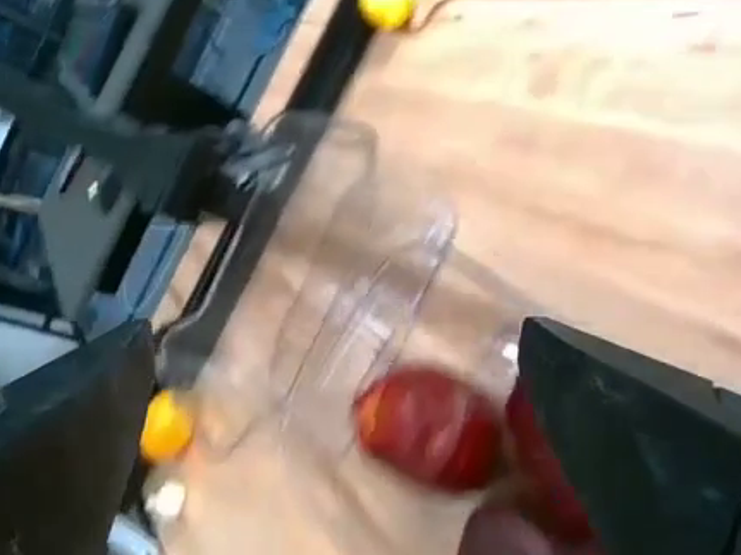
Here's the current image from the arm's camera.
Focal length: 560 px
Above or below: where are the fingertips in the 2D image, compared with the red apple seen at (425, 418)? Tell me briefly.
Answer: The fingertips appear above the red apple seen at (425, 418) in the 2D image.
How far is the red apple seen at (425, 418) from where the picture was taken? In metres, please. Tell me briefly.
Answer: Roughly 0.302 m from the viewpoint.
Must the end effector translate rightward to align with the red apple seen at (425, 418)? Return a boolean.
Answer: True
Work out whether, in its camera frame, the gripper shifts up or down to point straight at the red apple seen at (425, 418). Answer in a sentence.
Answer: Head down to aim at the red apple seen at (425, 418).
